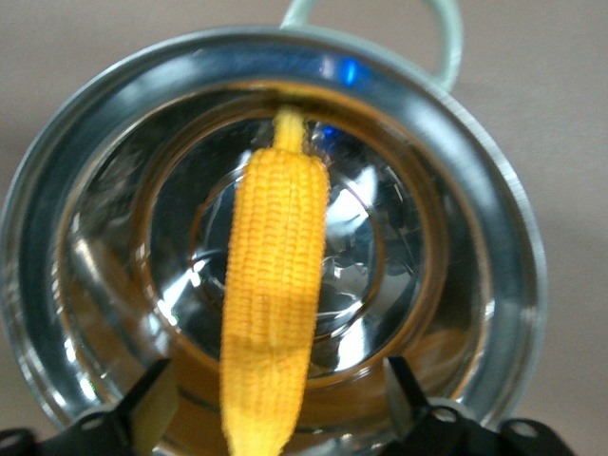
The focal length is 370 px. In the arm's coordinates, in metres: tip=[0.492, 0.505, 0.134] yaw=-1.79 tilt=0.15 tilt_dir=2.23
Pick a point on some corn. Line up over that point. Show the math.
Corn: pixel (275, 294)
Where the gripper would land: (289, 334)
Error right in the image ~ -0.007 m
Error up in the image ~ 0.021 m
Image right, in the arm's axes = (cos(yaw), sin(yaw)) = (cos(-1.79), sin(-1.79)) = (-0.217, -0.976)
Image up, in the arm's axes = (-sin(yaw), cos(yaw)) = (0.976, -0.217)
Move = error right * image right + error up * image up = -0.007 * (-0.217, -0.976) + 0.021 * (0.976, -0.217) = (0.022, 0.002) m
Goal = tip + move = (0.492, 0.505) + (0.022, 0.002) = (0.514, 0.507) m
Distance to move = sqrt(0.022**2 + 0.002**2) = 0.022 m
Lined up already (within 0.02 m)? 0.022 >= 0.02, so no
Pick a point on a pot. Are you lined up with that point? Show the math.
Pot: pixel (518, 256)
Where the gripper would land: (289, 334)
Error right in the image ~ 0.107 m
Error up in the image ~ 0.043 m
Image right, in the arm's axes = (cos(yaw), sin(yaw)) = (cos(-1.79), sin(-1.79)) = (-0.217, -0.976)
Image up, in the arm's axes = (-sin(yaw), cos(yaw)) = (0.976, -0.217)
Move = error right * image right + error up * image up = 0.107 * (-0.217, -0.976) + 0.043 * (0.976, -0.217) = (0.019, -0.114) m
Goal = tip + move = (0.492, 0.505) + (0.019, -0.114) = (0.511, 0.391) m
Distance to move = sqrt(0.019**2 + (-0.114)**2) = 0.116 m
Lined up (within 0.02 m)? 0.116 >= 0.02, so no
